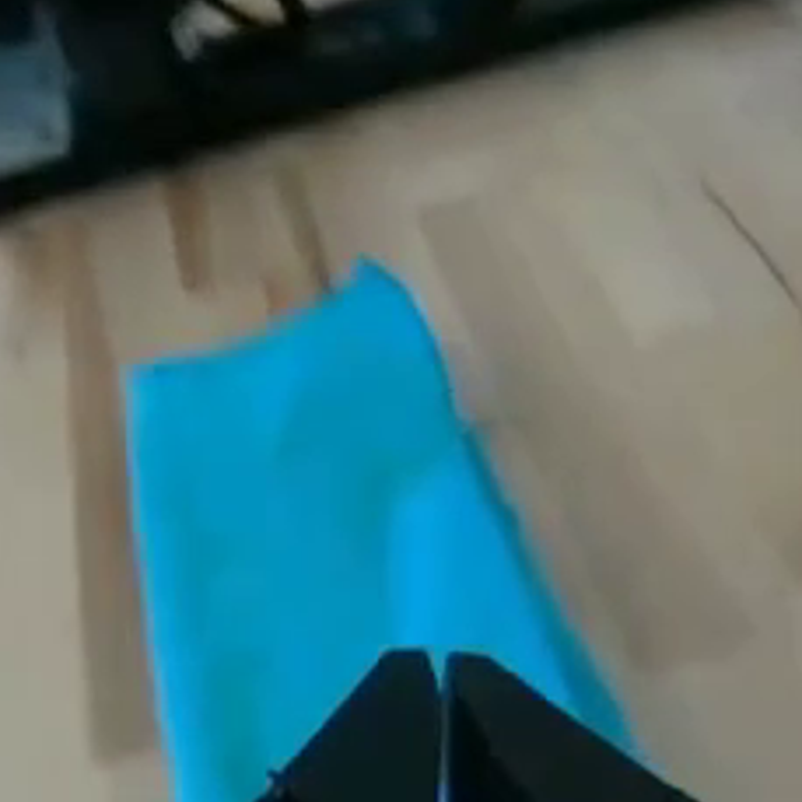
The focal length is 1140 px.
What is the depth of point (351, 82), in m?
0.464
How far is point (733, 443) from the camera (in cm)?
30.3
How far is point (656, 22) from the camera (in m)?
0.466
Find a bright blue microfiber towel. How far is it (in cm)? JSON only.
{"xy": [327, 527], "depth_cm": 30.2}
